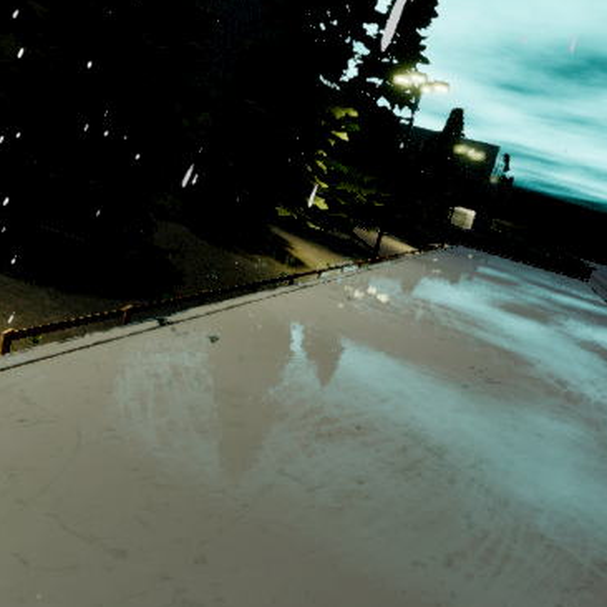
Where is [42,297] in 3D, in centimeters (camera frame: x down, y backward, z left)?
(-19, -1215, 546)

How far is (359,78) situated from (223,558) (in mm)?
57759

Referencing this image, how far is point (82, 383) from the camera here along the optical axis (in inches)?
53.9

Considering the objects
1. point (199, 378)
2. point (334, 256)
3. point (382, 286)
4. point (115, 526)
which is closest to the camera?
point (115, 526)

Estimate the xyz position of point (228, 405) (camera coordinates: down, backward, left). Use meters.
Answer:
(0.26, -1.42, 0.18)

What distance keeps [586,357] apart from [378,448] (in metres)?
2.22

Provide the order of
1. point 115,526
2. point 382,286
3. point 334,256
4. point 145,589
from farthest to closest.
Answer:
point 334,256, point 382,286, point 115,526, point 145,589

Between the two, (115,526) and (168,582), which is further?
(115,526)

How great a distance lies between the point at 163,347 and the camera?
170 cm

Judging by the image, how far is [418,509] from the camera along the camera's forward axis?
45.2 inches

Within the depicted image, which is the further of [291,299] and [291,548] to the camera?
[291,299]

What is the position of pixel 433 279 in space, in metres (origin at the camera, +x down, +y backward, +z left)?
(-0.22, -4.57, -1.17)

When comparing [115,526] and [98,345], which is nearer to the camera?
[115,526]

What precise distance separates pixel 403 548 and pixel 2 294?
12321mm

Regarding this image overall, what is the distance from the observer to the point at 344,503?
1.12 m

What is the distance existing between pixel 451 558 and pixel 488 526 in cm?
17

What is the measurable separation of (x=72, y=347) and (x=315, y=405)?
2.23ft

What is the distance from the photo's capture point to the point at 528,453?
5.05 feet

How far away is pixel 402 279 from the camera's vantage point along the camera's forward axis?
413cm

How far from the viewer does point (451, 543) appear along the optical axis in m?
1.06

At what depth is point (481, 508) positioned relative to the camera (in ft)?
3.95

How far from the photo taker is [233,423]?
134cm

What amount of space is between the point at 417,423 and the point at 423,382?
0.38 metres
